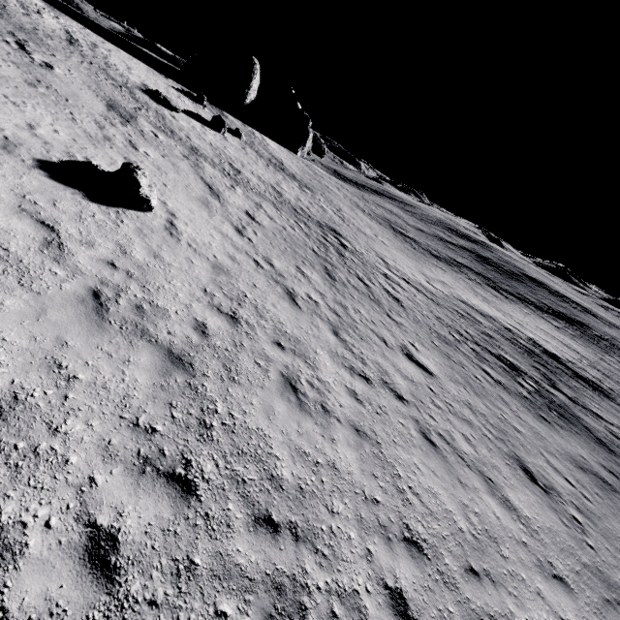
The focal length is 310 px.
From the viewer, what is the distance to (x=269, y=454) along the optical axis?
5.27 metres

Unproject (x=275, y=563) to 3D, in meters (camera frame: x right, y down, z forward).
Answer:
(-0.45, 3.32, 4.06)

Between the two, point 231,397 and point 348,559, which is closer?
point 348,559

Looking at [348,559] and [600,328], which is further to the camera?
[600,328]

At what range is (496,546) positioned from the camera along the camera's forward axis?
6426 millimetres

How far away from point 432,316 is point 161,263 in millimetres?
15186

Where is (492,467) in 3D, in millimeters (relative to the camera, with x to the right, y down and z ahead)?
(5159, 4447, 8758)

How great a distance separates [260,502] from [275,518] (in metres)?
0.32

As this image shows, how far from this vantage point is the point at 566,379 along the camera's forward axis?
66.9 ft

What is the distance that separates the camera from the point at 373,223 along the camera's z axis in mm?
37312

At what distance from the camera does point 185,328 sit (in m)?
6.48

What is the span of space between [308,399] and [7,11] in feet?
82.0

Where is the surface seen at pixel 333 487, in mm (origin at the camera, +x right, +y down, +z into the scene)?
(420, 3143, 5480)

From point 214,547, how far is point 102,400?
2.49m

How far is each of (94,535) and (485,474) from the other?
8845 mm

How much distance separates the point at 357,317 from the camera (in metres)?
12.3

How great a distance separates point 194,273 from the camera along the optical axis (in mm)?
8250

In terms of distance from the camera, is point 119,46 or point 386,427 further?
point 119,46

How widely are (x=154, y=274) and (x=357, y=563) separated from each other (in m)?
6.86

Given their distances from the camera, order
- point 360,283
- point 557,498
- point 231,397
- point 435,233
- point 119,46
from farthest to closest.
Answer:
point 435,233, point 119,46, point 360,283, point 557,498, point 231,397

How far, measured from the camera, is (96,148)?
10.5 meters

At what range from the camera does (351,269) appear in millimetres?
17219

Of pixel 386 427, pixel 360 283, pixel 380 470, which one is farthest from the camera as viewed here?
pixel 360 283
